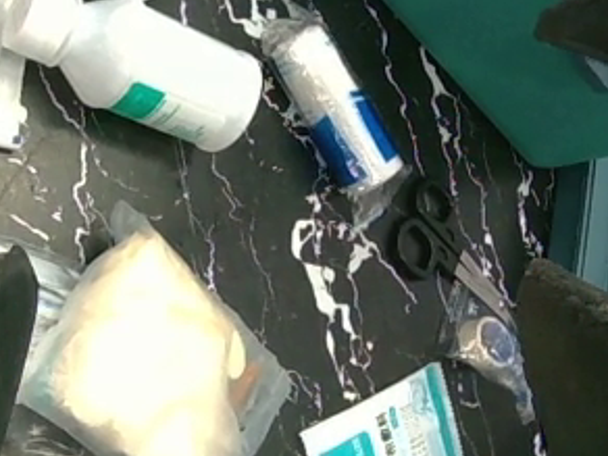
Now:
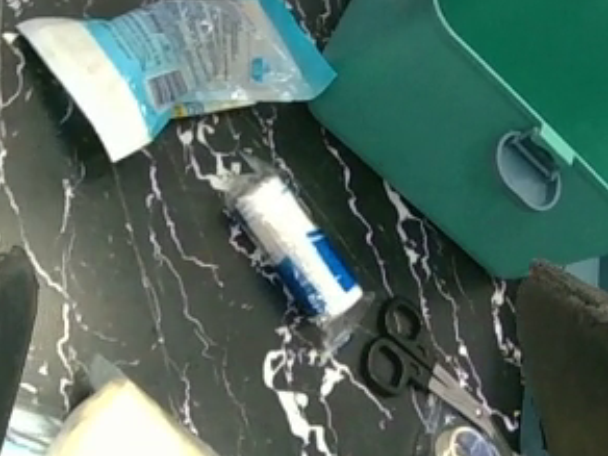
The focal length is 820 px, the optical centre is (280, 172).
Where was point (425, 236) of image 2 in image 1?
[458, 115]
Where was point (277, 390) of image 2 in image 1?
[305, 262]
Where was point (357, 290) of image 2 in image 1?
[397, 161]
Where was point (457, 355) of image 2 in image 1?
[482, 243]
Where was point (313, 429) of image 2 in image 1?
[339, 307]
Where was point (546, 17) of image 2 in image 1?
out of view
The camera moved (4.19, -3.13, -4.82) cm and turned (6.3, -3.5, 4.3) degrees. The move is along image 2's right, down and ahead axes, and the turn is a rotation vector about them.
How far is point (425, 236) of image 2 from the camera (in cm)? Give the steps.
In image 1: (458, 115)
Lens distortion: small
Corrected for the turn = (458, 115) rotated by (-6.3, 3.5, -4.3) degrees = (509, 190)
Disparity in x = 509 - 425 = 84 px
Pixels from centre = 509 - 280 = 229 px
Depth = (focal length * move right - pixels from centre * move ahead) / disparity = (820 * 4.19 - 229 * (-4.82)) / 84 = (3435.8 - (-1103.78)) / 84 = 4539.58 / 84 = 54.0 cm
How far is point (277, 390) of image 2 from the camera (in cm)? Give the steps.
In image 1: (305, 262)
Lens distortion: small
Corrected for the turn = (305, 262) rotated by (-6.3, 3.5, -4.3) degrees = (366, 351)
Disparity in x = 366 - 277 = 89 px
Pixels from centre = 366 - 280 = 86 px
Depth = (focal length * move right - pixels from centre * move ahead) / disparity = (820 * 4.19 - 86 * (-4.82)) / 89 = (3435.8 - (-414.52)) / 89 = 3850.32 / 89 = 43.3 cm
